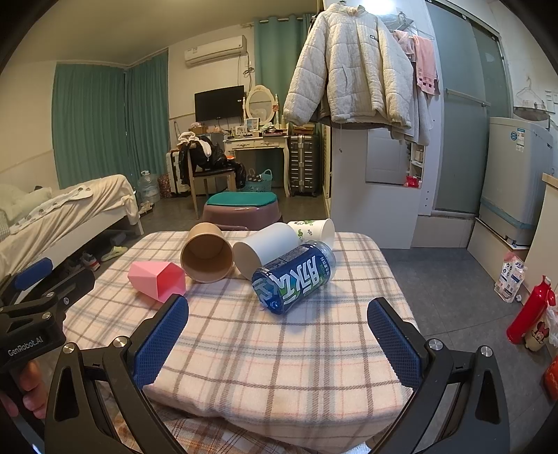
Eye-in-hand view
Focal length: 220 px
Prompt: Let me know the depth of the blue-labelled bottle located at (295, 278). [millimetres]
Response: Somewhere near 259 mm.

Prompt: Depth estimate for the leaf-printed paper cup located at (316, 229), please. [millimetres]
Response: 375 mm, roughly.

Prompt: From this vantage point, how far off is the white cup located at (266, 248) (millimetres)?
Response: Depth: 328 mm.

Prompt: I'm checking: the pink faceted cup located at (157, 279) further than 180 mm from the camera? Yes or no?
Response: Yes.

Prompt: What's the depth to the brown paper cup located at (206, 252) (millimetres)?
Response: About 399 mm from the camera.

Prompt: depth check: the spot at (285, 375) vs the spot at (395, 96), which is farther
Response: The farther one is the spot at (395, 96).

